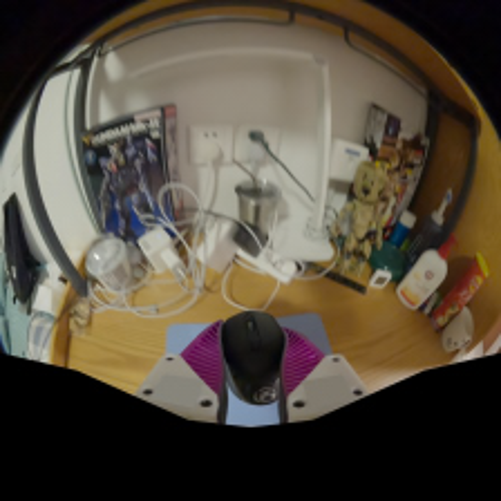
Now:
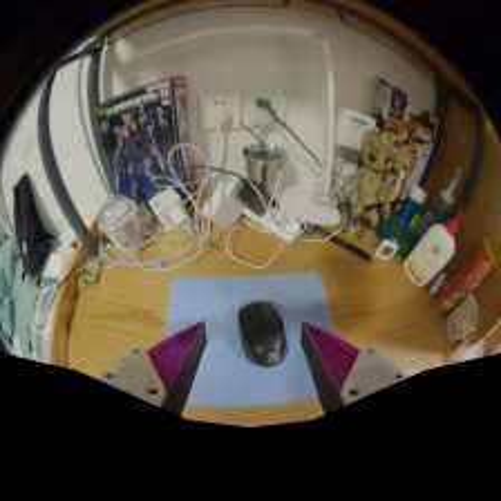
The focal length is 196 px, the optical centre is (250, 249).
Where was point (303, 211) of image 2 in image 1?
[295, 248]
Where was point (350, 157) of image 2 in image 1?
[340, 188]
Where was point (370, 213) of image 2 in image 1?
[363, 245]
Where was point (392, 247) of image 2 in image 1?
[385, 276]
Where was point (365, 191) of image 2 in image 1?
[358, 224]
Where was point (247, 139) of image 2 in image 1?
[238, 175]
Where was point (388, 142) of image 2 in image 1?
[381, 173]
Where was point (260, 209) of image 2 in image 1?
[255, 250]
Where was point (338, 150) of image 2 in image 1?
[330, 183]
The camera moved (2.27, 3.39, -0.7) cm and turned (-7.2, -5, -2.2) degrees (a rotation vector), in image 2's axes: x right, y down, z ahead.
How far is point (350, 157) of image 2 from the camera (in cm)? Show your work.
Match in image 1: (340, 188)
Lens distortion: too large to triangulate
Depth ≈ 41.8 cm
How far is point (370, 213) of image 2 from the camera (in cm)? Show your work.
Match in image 1: (363, 245)
Lens distortion: too large to triangulate
Depth ≈ 35.6 cm
